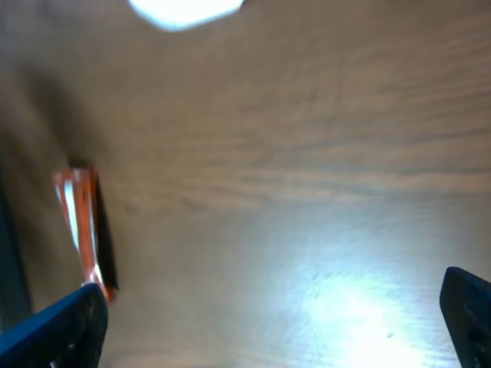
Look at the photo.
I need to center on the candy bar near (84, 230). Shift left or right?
left
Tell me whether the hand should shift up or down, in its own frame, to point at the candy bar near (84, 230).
down
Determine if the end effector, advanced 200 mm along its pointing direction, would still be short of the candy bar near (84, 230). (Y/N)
Y
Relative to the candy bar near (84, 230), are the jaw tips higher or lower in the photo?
lower
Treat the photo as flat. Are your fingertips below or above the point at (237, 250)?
below
